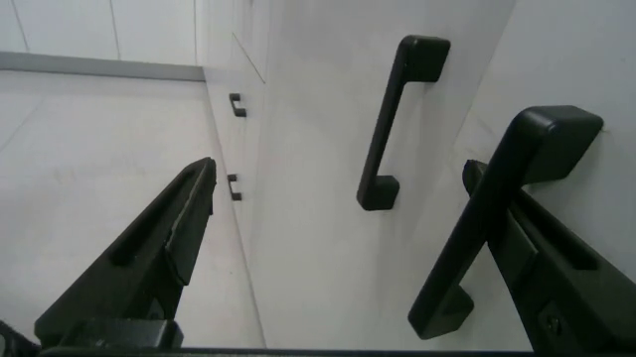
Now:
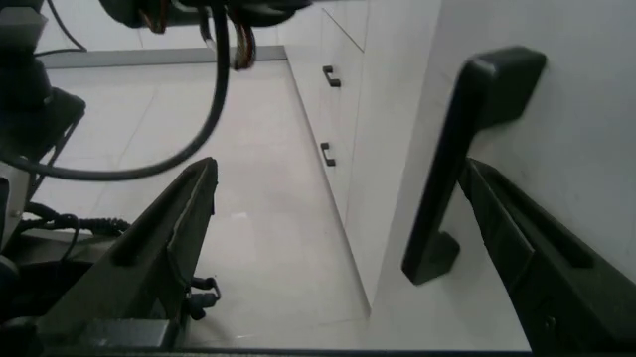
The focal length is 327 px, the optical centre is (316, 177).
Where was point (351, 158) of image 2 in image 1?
[254, 192]
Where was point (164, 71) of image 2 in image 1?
[57, 82]
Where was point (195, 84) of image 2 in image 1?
[97, 99]
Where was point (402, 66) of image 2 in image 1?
[294, 104]
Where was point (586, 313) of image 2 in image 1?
on the gripper
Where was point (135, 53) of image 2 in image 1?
[19, 57]
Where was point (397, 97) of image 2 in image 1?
[289, 136]
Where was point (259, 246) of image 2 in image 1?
hidden
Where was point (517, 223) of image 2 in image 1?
on the gripper
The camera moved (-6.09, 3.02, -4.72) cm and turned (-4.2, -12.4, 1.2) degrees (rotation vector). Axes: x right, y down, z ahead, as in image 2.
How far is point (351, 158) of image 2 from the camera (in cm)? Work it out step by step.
Same point in image 1: (254, 192)
Lens distortion: small
Corrected for the turn = (254, 192) rotated by (4.2, 12.4, -1.2) degrees = (326, 168)
Parallax in x = 326 − 351 = -25 px
Pixels from centre = 326 − 316 = 10 px
Depth = (focal length × move right − pixels from centre × move ahead) ÷ parallax = (327 × (-6.09) − 10 × (-4.72)) ÷ (-25) = (-1991.43 − (-47.2)) ÷ (-25) = -1944.23 ÷ (-25) = 77.8 cm
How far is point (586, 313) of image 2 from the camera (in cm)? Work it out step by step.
Same point in image 1: it moves with the camera, so can't triangulate
Estimated depth ≈ 6.9 cm
